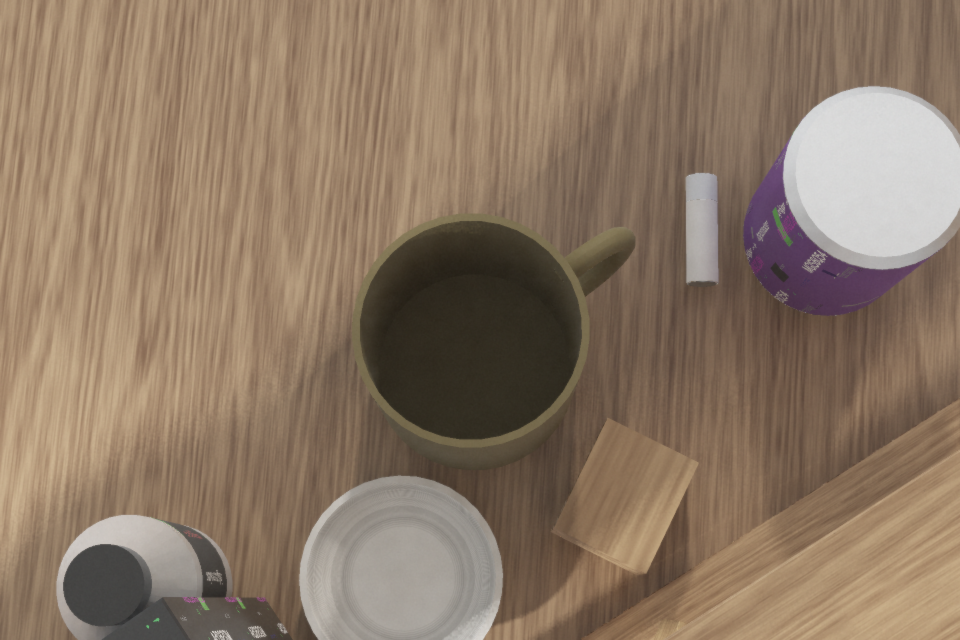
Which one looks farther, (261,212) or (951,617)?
(261,212)

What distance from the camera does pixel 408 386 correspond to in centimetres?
70.3

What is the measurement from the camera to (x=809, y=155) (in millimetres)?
610

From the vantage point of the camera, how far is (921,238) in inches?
23.77

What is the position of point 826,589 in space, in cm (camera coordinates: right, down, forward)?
(9.6, 7.4, 43.2)

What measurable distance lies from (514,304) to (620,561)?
0.422 feet

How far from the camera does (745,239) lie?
0.707m

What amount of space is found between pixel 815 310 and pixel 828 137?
10.9 centimetres

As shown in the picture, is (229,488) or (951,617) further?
(229,488)

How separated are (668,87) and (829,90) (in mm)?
75

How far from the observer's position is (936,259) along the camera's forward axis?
71.4cm

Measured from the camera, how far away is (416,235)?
0.610 m

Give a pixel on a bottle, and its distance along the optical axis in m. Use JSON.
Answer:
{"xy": [135, 572], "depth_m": 0.575}

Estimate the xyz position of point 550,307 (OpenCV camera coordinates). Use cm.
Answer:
(3.2, -0.6, 69.9)

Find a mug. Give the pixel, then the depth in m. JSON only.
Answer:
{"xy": [478, 334], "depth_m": 0.706}

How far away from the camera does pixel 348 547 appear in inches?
27.10

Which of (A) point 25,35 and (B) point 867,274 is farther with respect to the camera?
(A) point 25,35

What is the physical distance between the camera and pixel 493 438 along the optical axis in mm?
595

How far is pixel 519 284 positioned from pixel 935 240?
7.46 inches
